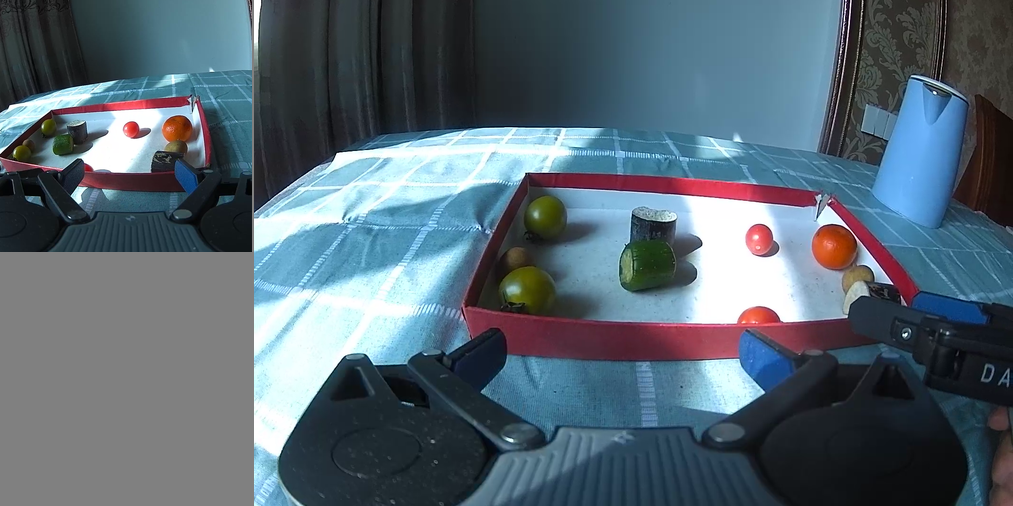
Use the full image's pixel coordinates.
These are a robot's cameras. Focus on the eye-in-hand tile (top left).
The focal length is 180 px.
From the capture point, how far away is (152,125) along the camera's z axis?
0.313 meters

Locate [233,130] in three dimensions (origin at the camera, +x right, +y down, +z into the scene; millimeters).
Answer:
(169, 9, 247)

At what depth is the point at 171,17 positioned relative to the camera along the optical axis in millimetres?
904

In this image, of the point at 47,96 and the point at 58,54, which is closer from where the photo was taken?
the point at 47,96

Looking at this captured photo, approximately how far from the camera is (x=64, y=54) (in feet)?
3.947

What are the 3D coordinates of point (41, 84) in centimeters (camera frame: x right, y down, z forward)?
(-55.2, -26.7, 106.3)

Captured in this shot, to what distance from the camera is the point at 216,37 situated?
83.6 cm

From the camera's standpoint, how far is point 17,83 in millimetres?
885

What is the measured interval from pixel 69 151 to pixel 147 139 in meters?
0.124

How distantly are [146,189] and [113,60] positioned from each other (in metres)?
1.178

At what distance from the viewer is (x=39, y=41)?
953mm

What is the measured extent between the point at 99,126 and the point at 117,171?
0.439 feet

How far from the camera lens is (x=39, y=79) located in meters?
1.048

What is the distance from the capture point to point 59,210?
0.193 ft

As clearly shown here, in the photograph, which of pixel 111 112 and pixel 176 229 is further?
pixel 111 112

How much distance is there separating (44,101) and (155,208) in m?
0.552

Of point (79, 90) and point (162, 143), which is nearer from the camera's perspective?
point (162, 143)
